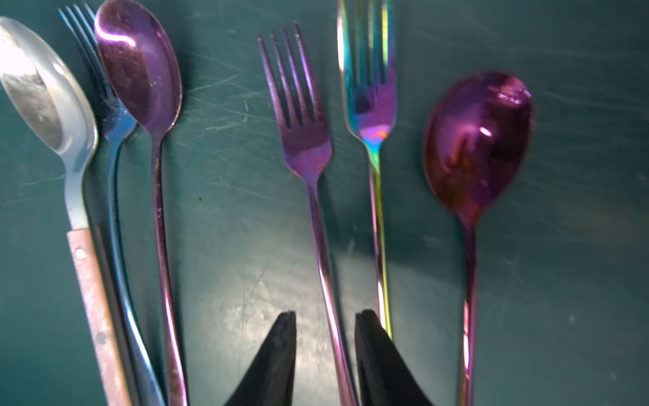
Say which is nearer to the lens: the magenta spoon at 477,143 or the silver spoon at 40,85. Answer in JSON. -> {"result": "magenta spoon"}
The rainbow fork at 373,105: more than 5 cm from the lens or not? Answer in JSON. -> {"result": true}
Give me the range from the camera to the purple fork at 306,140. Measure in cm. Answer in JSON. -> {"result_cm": 11.8}
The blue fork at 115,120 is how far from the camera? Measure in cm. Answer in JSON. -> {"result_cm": 12.7}
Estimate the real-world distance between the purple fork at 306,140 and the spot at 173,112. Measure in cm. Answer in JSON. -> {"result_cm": 6.7}
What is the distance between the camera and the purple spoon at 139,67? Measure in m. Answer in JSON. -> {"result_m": 0.108}
